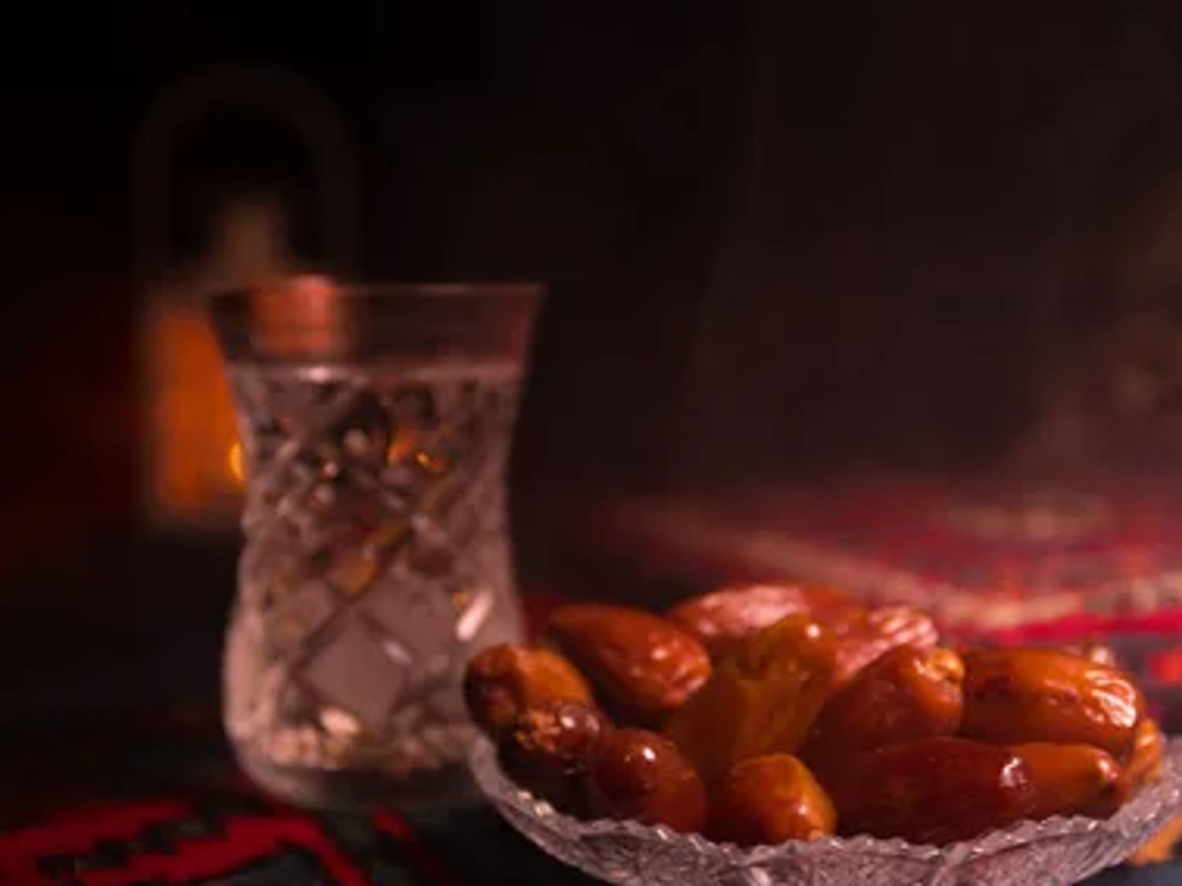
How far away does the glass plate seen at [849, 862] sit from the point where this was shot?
40 cm from the camera.

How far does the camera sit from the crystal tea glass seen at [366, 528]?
About 51 cm.

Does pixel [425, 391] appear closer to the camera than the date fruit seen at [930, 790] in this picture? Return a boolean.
False

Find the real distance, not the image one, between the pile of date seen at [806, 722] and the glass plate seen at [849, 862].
That's roughly 4 cm.

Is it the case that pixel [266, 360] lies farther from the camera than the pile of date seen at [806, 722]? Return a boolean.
True

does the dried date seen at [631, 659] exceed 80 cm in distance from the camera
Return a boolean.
False

